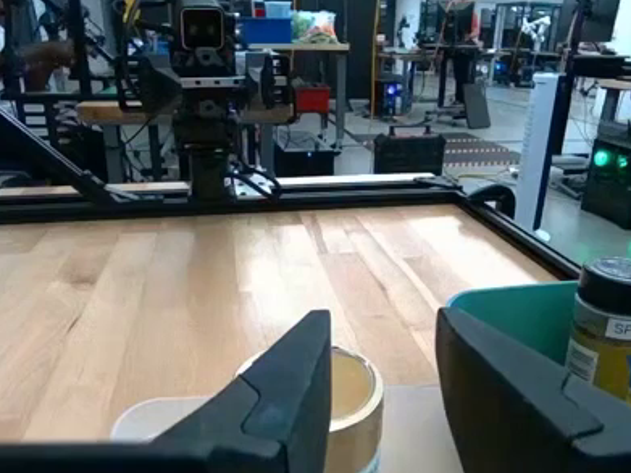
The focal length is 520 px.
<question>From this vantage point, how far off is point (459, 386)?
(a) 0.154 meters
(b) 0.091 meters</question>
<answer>b</answer>
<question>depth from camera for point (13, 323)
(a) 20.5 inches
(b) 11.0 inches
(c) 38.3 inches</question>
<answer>a</answer>
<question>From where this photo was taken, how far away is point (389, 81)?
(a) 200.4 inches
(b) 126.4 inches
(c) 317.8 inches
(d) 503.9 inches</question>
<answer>a</answer>
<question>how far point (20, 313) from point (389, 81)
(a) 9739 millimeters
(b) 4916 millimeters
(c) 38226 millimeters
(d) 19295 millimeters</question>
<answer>b</answer>
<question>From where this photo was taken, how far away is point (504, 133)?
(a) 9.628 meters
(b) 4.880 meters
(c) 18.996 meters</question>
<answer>b</answer>
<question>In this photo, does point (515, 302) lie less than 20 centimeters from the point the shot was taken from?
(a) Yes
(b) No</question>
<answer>b</answer>
